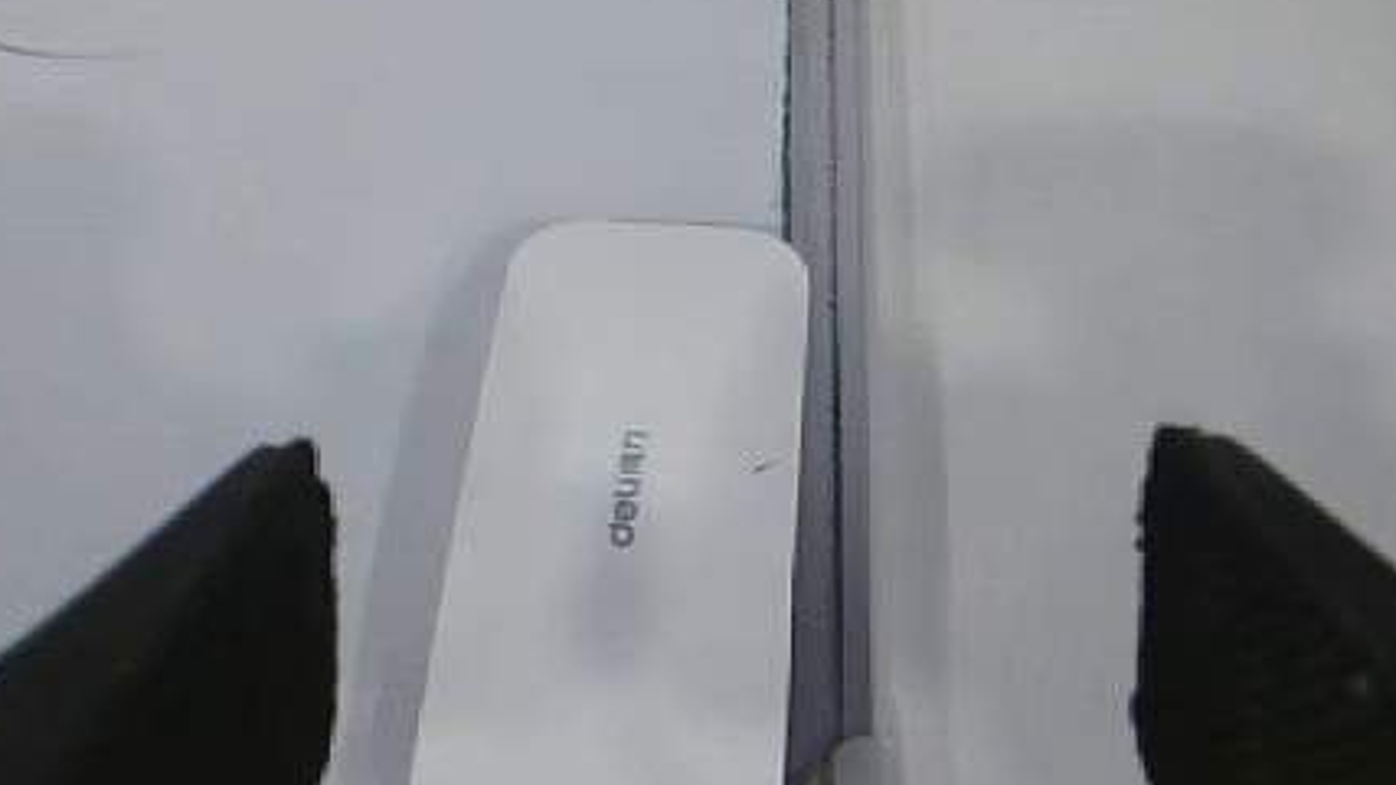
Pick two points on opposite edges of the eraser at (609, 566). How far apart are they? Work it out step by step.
Physical size ≈ 6.0 cm
Endpoints: (445, 556), (791, 577)
Apparent size = √((791 − 445)² + (577 − 556)²) = 347 px
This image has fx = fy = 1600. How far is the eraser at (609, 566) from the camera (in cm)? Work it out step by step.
Depth = focal length × physical size / apparent size = 1600 × 6.0 / 347 = 27.7 cm
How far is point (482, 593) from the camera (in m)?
0.275
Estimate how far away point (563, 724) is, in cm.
26.4
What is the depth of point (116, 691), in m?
0.084
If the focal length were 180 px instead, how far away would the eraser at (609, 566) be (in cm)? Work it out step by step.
Depth = focal length × physical size / apparent size = 180 × 6.0 / 347 = 3.1 cm
